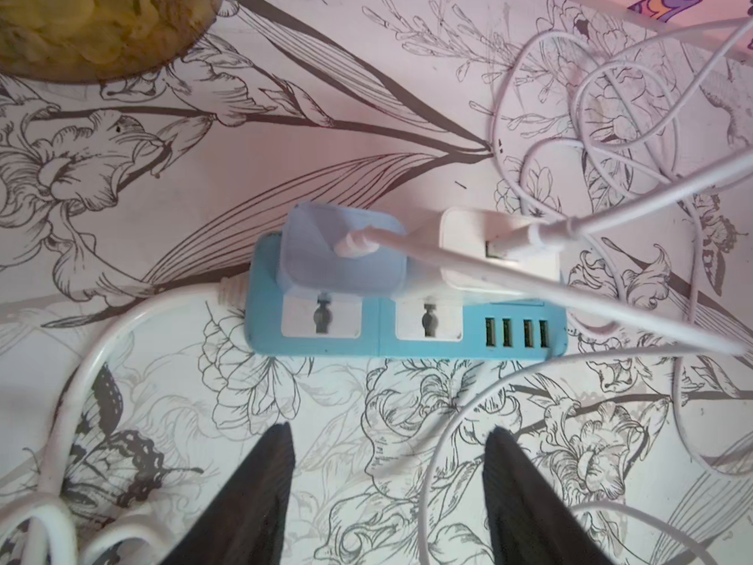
In the photo, the blue power strip @ (501, 327) is found to the right of the gripper.
